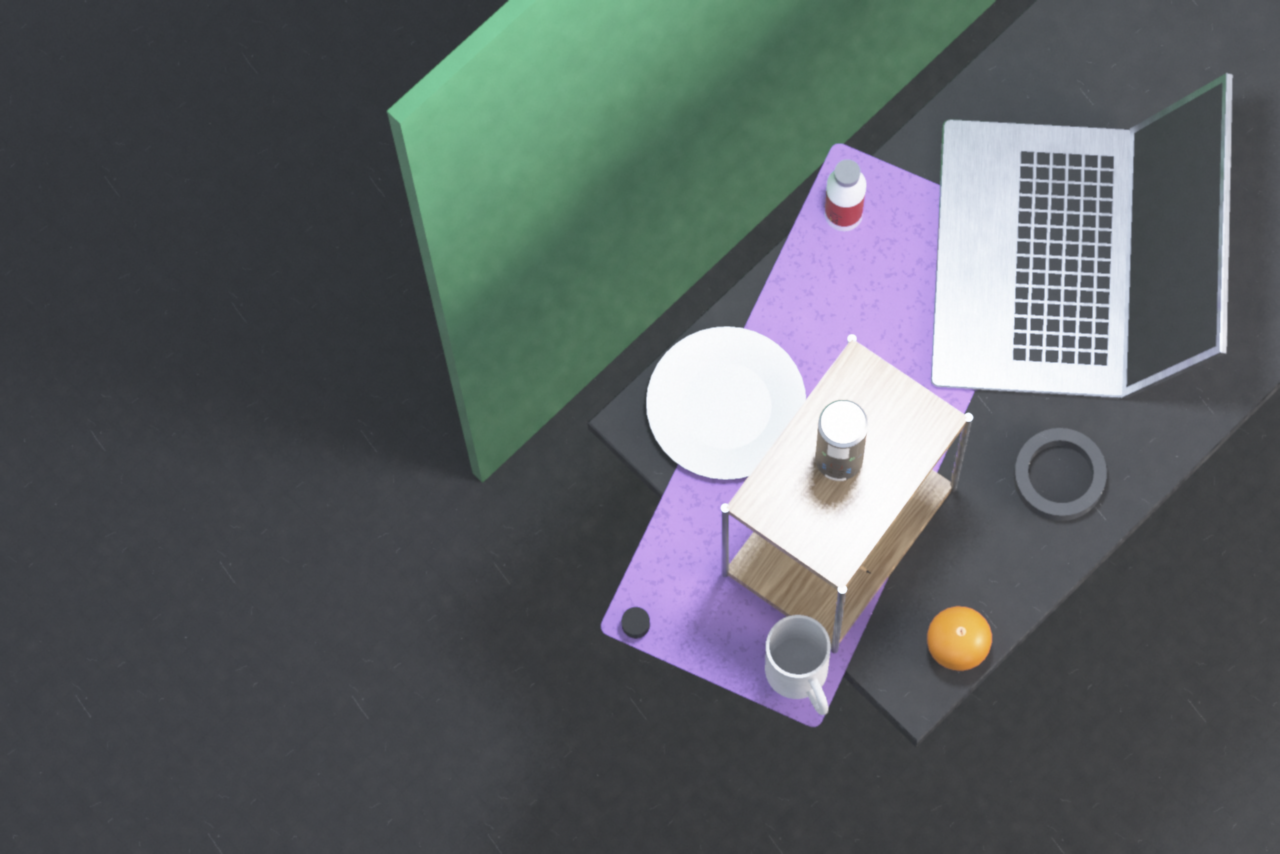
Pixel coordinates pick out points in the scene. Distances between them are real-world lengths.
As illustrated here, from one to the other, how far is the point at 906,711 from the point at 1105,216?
2.113 feet

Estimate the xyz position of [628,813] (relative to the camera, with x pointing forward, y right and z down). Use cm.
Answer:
(493.0, -1.6, 52.8)

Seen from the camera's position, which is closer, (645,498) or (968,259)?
(968,259)

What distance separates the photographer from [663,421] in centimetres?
421.3

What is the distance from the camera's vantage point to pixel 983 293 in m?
4.251

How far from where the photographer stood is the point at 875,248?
4.283 metres

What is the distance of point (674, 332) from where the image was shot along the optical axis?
5131mm

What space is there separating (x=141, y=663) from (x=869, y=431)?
147.0 cm

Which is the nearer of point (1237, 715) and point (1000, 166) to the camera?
point (1000, 166)

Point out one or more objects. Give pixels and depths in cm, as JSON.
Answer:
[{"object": "bottle", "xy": [845, 196], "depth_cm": 419.0}]

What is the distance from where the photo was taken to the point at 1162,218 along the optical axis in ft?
13.776

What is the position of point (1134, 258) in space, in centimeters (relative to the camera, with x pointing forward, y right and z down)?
(424.1, 58.1, -19.8)

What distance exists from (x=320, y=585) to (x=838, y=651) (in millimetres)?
1119

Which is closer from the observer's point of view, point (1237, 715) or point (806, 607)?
point (806, 607)

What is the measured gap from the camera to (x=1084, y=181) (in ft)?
14.070

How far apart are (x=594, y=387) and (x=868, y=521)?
1.264 meters

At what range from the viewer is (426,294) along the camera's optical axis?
5.156m

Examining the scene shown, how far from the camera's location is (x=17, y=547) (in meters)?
5.060
